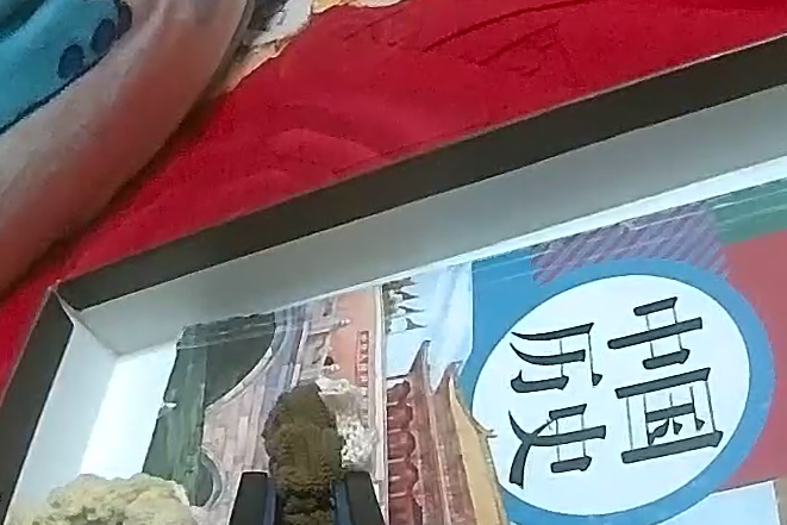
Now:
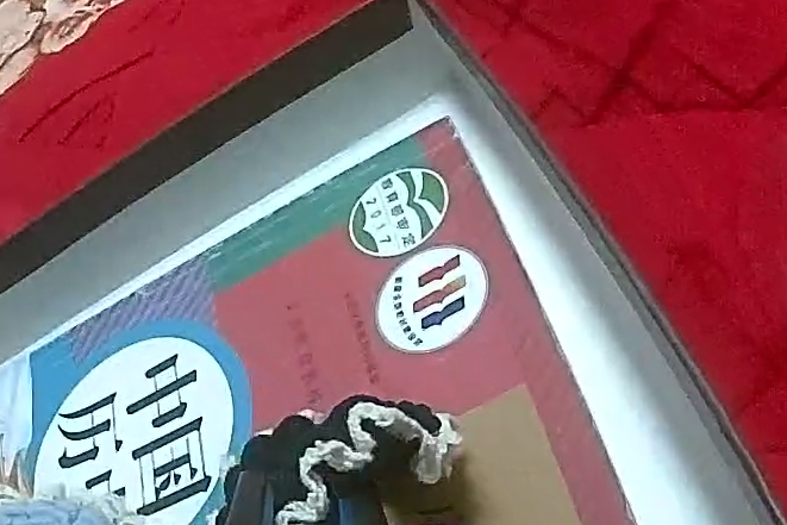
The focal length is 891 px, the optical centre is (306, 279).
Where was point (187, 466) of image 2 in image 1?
[691, 416]
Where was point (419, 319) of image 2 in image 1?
out of view
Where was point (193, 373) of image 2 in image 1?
[697, 320]
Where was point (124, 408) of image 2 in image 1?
[605, 342]
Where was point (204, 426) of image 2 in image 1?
[712, 378]
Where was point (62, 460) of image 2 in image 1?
[515, 382]
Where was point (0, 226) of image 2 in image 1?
[405, 129]
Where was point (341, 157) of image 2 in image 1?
out of view
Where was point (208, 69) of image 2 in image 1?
[672, 27]
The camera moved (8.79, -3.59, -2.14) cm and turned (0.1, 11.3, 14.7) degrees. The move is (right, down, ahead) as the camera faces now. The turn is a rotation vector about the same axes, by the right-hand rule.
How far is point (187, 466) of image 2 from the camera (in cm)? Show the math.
In image 1: (691, 416)
Lens distortion: too large to triangulate
Depth ≈ 23.0 cm
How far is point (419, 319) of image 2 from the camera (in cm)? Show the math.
In image 1: out of view, so can't triangulate
Depth ≈ 21.7 cm
